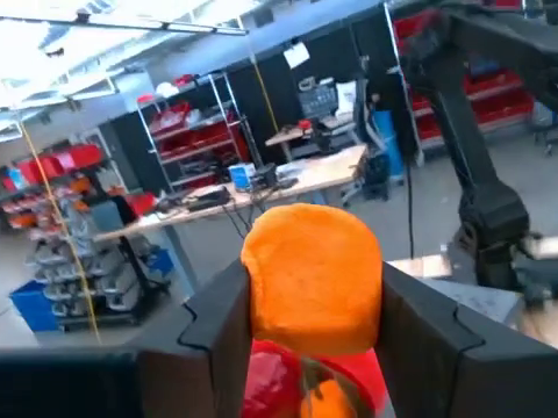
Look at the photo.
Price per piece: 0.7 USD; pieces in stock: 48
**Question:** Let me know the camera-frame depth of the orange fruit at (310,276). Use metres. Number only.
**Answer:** 0.09

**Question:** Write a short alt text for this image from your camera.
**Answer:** A robot gripper with an orange object in a workshop lined with shelves and bins.

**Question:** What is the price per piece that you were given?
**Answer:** 0.7 USD

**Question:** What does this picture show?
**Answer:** A bright orange, rounded object sits between your dark gripper fingers above a red container, with a workshop of tables, shelves and bins blurred in the background.

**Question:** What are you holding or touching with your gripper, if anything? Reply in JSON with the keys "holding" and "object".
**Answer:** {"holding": true, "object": "bright orange rounded object"}

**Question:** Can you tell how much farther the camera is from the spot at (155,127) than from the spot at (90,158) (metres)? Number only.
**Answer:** 2.06

